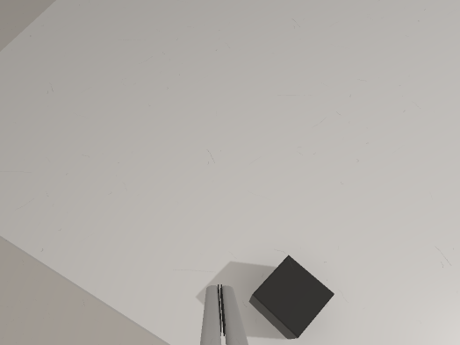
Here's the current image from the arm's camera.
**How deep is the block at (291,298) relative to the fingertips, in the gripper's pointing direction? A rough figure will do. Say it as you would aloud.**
Six centimetres

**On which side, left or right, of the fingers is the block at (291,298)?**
Right

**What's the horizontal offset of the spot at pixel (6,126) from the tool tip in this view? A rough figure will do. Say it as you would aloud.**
Left twenty-six centimetres

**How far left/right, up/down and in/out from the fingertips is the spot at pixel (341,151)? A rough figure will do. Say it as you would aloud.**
Right fourteen centimetres, up four centimetres and forward twenty centimetres

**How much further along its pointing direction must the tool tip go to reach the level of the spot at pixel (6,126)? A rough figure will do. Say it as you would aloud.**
Twenty-six centimetres

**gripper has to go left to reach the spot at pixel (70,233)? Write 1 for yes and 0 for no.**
1

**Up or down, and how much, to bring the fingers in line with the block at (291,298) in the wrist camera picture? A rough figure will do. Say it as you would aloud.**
Down five centimetres

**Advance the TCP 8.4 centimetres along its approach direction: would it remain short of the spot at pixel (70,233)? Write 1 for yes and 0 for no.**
1

